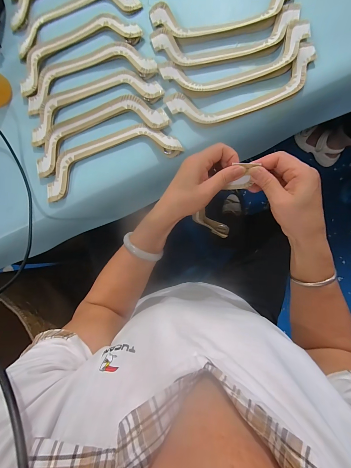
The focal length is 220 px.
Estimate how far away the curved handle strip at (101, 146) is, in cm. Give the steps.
Edge pixels: (47, 189), (177, 139)
True size ≈ 25.8 cm
Size in pixels = √((177 − 47)² + (189 − 139)²) = 139 px
Distance = focal length × true size / size in pixels = 220 × 25.8 / 139 = 40.8 cm
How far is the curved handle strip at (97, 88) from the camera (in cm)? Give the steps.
Edge pixels: (32, 138), (161, 86)
True size ≈ 26.8 cm
Size in pixels = √((161 − 32)² + (138 − 86)²) = 139 px
Distance = focal length × true size / size in pixels = 220 × 26.8 / 139 = 42.4 cm
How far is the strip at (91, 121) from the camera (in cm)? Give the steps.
Edge pixels: (37, 167), (165, 114)
True size ≈ 26.5 cm
Size in pixels = √((165 − 37)² + (167 − 114)²) = 139 px
Distance = focal length × true size / size in pixels = 220 × 26.5 / 139 = 41.9 cm
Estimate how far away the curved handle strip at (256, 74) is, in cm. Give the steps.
Edge pixels: (164, 78), (309, 31)
True size ≈ 27.1 cm
Size in pixels = √((309 − 164)² + (78 − 31)²) = 152 px
Distance = focal length × true size / size in pixels = 220 × 27.1 / 152 = 39.2 cm
